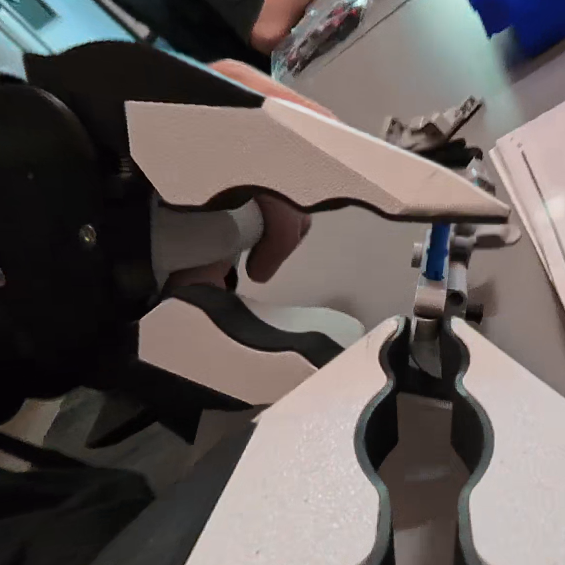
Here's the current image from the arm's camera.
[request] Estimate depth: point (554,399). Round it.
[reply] 9 cm
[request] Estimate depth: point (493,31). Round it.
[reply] 33 cm
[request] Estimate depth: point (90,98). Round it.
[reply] 17 cm
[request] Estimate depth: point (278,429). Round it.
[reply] 9 cm
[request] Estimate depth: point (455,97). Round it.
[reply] 38 cm
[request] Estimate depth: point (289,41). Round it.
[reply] 84 cm
